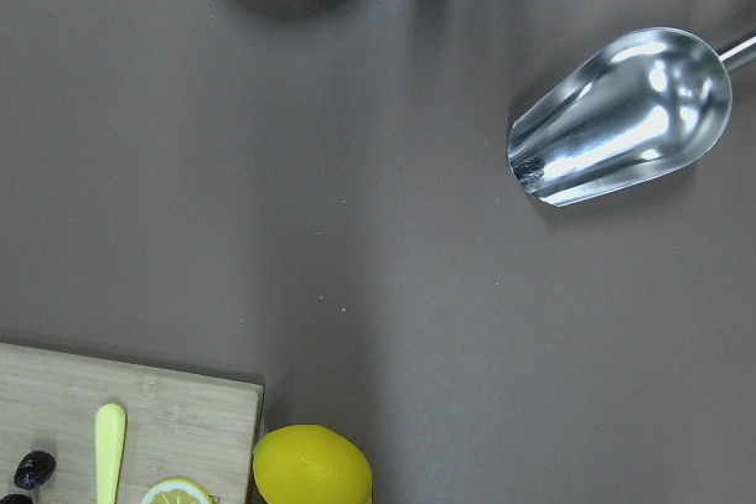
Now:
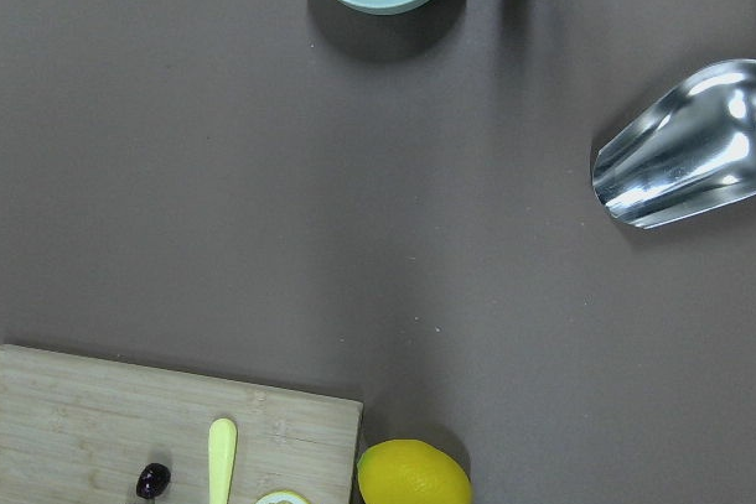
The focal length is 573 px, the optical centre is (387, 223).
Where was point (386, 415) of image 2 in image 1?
[288, 399]
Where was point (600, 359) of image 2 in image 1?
[511, 341]
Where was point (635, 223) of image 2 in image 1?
[550, 200]
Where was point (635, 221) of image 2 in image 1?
[550, 197]
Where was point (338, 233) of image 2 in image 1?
[239, 205]
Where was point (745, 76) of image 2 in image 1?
[667, 46]
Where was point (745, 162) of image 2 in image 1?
[664, 137]
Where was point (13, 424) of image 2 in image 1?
out of view
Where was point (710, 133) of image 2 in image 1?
[630, 105]
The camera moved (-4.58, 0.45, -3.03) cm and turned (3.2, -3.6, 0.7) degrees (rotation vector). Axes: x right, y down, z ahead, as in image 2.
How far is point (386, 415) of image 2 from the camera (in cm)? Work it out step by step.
Match in image 1: (288, 399)
Lens distortion: small
Corrected for the turn = (288, 399) rotated by (-3.2, 3.6, -0.7) degrees = (326, 434)
Shift in x = 326 − 386 = -60 px
Pixels from centre = 326 − 387 = -61 px
Depth = (focal length × move right − pixels from centre × move ahead) / shift = (573 × (-4.58) − (-61) × (-3.03)) / (-60) = (-2624.34 − 184.83) / (-60) = -2809.17 / (-60) = 46.8 cm
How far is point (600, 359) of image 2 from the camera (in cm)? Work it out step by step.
Match in image 1: (511, 341)
Lens distortion: small
Corrected for the turn = (511, 341) rotated by (-3.2, 3.6, -0.7) degrees = (553, 375)
Shift in x = 553 − 600 = -47 px
Pixels from centre = 553 − 387 = 166 px
Depth = (focal length × move right − pixels from centre × move ahead) / shift = (573 × (-4.58) − 166 × (-3.03)) / (-47) = (-2624.34 − (-502.98)) / (-47) = -2121.36 / (-47) = 45.1 cm
